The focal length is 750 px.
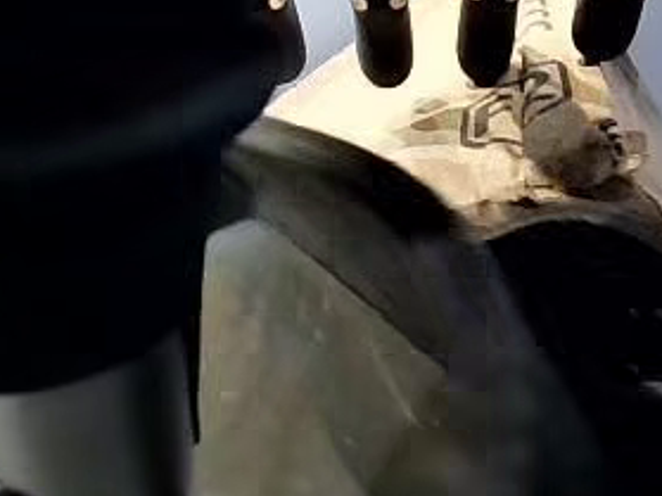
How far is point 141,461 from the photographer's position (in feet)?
0.257

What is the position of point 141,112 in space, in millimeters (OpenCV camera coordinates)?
(-13, -10, 56)

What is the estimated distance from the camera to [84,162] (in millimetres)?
56

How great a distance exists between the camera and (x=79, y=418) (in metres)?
0.072

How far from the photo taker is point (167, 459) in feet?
0.264

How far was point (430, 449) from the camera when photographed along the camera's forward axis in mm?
122

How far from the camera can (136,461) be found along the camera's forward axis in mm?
78

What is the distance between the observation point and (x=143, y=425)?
7.6cm

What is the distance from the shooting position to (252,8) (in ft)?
0.196

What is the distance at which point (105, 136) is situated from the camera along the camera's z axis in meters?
0.056
